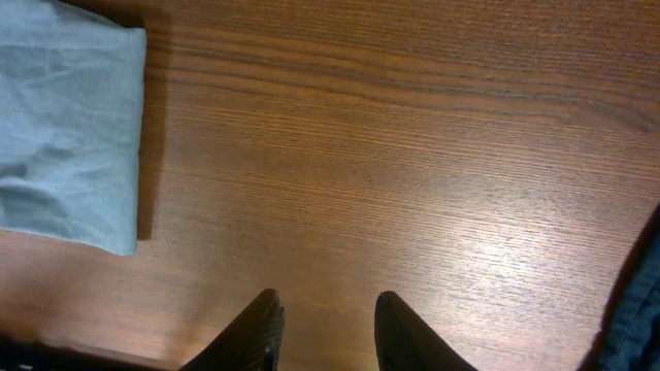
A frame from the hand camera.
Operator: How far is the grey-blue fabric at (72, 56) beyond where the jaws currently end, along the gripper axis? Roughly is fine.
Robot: 18 cm
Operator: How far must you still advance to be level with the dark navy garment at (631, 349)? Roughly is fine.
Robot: 10 cm
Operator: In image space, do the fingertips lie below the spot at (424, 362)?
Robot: no
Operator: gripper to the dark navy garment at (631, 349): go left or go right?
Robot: right
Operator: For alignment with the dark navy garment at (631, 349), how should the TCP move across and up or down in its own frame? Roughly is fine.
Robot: right: 22 cm / down: 14 cm
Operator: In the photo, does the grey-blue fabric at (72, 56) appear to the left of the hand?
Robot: yes
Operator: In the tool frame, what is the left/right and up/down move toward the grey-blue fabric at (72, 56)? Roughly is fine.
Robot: left: 18 cm / up: 6 cm
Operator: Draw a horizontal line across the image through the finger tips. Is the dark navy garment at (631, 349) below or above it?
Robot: below
